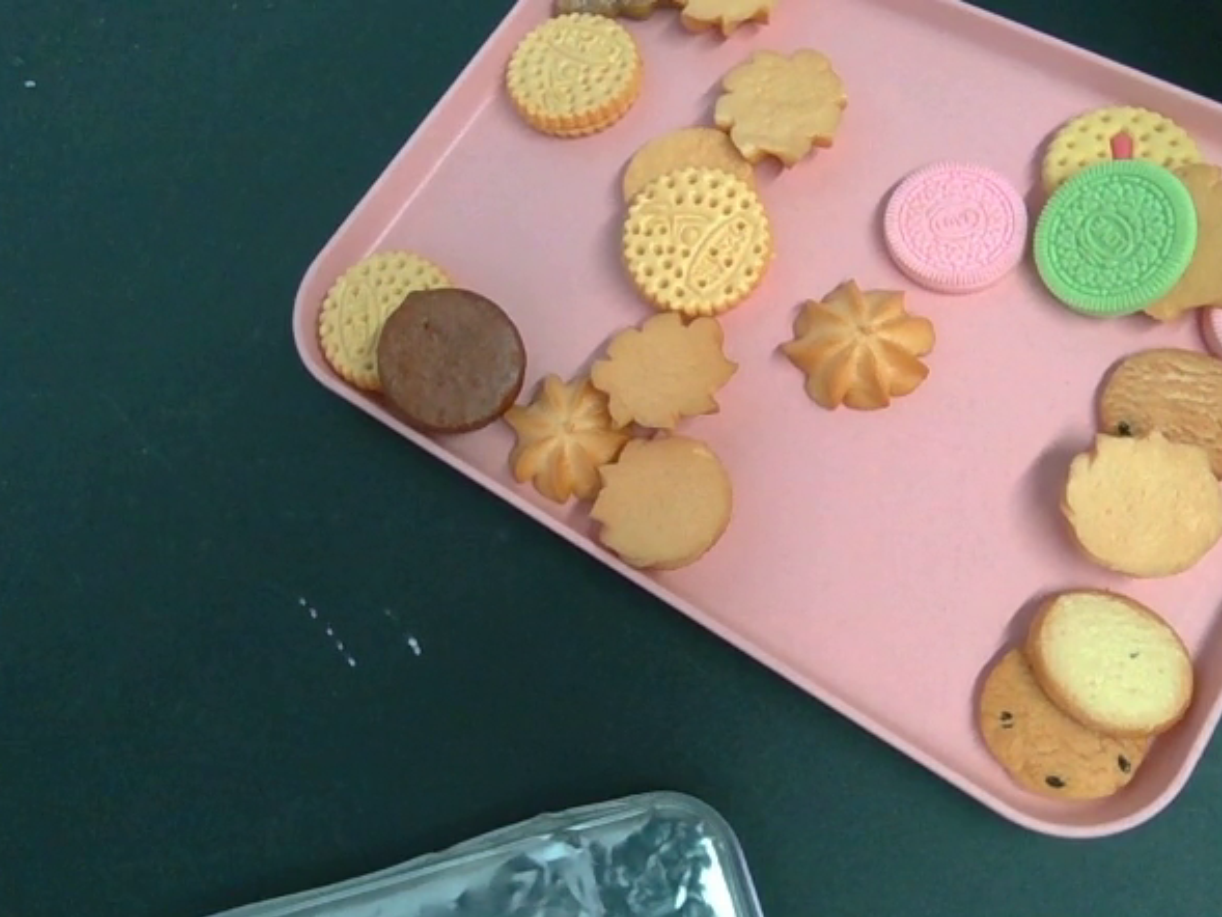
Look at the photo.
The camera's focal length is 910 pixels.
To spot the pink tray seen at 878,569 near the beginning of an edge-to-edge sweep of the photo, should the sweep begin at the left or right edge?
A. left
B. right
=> B.
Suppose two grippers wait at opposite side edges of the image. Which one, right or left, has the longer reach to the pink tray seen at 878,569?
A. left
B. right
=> A.
